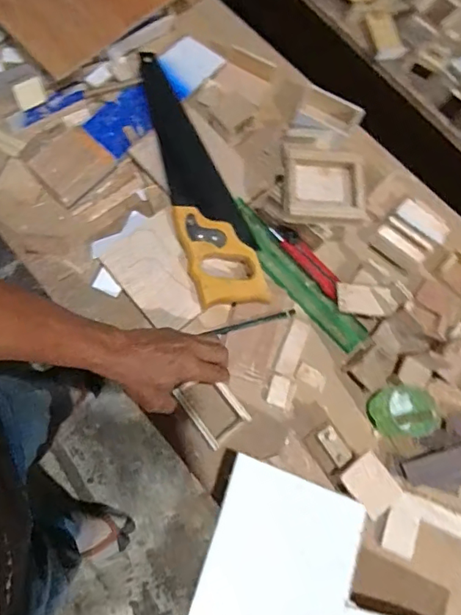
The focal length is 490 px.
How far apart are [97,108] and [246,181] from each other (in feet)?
0.818

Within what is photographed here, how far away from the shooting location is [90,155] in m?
0.651

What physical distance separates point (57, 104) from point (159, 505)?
1044 millimetres

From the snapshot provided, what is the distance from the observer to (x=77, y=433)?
1.326 metres

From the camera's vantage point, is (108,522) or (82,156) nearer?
(82,156)

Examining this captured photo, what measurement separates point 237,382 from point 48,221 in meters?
0.334

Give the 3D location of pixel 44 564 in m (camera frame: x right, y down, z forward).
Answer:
(-0.242, 0.326, 0.670)

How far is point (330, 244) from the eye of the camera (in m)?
0.717

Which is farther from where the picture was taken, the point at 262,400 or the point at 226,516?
the point at 262,400

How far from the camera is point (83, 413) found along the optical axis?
52.28 inches

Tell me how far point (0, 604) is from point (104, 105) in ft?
1.973

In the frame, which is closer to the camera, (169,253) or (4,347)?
(4,347)

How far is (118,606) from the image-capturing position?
129.4cm

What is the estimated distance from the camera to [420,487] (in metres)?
0.646

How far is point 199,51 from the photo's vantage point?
0.723 meters

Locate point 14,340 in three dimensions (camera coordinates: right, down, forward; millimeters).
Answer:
(-187, 27, 420)

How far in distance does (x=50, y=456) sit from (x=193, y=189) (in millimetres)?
866

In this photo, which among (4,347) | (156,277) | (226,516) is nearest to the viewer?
(4,347)

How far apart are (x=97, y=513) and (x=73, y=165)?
0.981 m

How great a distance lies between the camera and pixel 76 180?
25.14 inches

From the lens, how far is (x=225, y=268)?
65.6 cm

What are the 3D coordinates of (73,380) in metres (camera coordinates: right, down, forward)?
(-0.408, 0.183, 1.282)

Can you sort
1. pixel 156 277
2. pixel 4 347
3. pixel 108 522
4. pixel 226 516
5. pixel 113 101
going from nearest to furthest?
pixel 4 347
pixel 226 516
pixel 156 277
pixel 113 101
pixel 108 522
